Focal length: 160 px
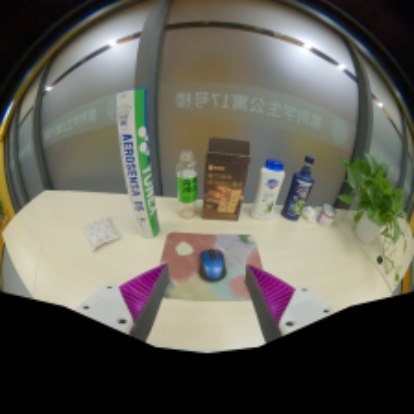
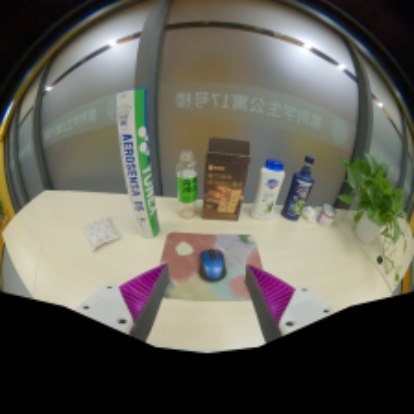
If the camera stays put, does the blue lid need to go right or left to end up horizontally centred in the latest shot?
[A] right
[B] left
B
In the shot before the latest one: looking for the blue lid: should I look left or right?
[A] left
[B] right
B
